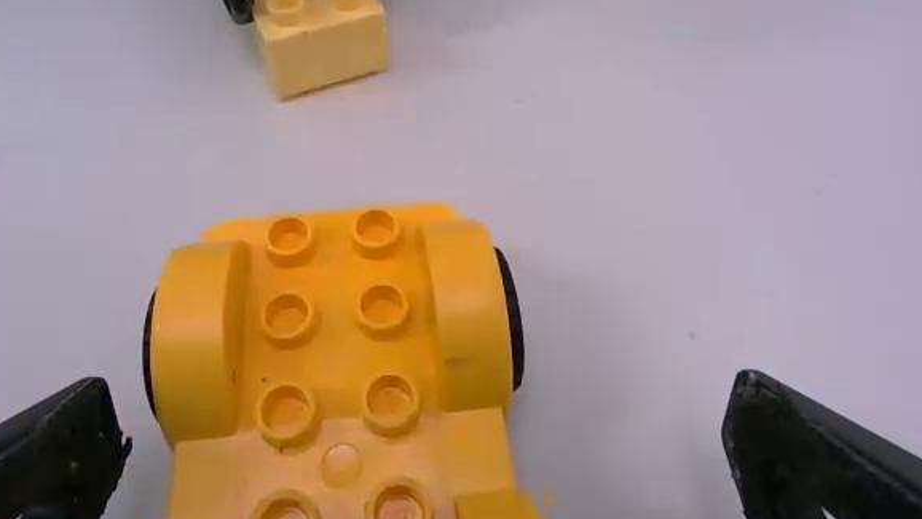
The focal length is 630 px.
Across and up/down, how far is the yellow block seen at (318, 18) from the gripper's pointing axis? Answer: Move 2.7 centimetres to the left and 4.0 centimetres up.
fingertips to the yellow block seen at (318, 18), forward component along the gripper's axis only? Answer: 9.3 centimetres from the fingertips.
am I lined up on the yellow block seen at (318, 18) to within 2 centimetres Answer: nope
